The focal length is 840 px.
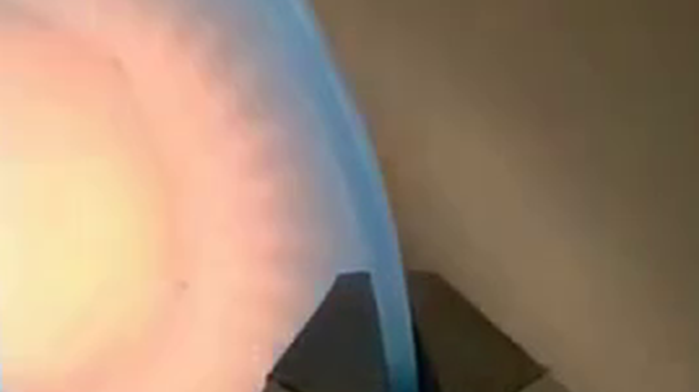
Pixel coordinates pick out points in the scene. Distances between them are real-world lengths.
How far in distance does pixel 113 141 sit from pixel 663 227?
0.245 meters

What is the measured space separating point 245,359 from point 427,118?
22.9 cm

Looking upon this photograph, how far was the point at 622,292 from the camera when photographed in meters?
0.326

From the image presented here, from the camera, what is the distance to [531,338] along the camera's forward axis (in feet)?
1.070

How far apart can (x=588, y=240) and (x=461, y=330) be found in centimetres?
25.6

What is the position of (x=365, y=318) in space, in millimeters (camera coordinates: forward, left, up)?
(90, -1, -13)

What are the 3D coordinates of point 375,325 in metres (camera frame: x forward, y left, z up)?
(0.089, -0.002, -0.013)

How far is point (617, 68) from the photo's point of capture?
348 mm

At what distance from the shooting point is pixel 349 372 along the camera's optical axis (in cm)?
7.7

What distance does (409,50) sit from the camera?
14.36 inches

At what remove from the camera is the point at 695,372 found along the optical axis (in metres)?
0.315

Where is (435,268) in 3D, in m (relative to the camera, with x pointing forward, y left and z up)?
(0.338, -0.033, -0.028)

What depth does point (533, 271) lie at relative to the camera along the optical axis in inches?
13.09

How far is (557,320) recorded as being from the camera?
1.071 feet

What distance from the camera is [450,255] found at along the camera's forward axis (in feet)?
1.111

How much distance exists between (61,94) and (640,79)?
263 millimetres

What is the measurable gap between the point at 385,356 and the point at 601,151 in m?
0.277

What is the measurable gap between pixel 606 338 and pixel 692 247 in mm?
47
